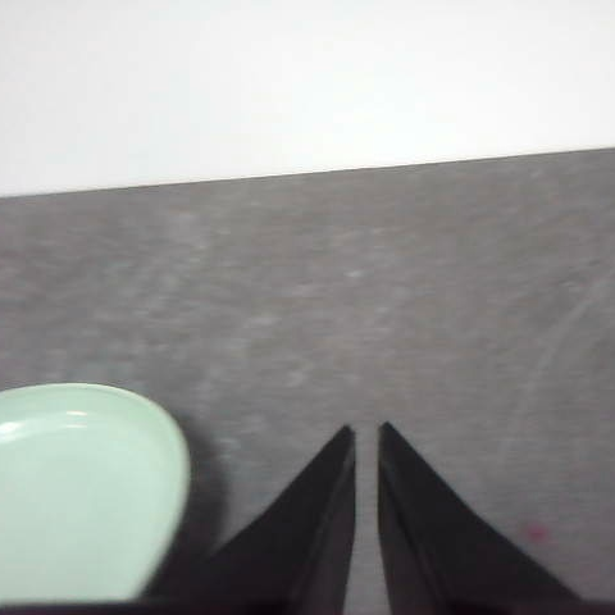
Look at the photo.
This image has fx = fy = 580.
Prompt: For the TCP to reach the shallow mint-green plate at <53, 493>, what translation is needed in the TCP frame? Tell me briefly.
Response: 15.8 centimeters to the left, 12.4 centimeters down and 13.6 centimeters forward from the fingertips.

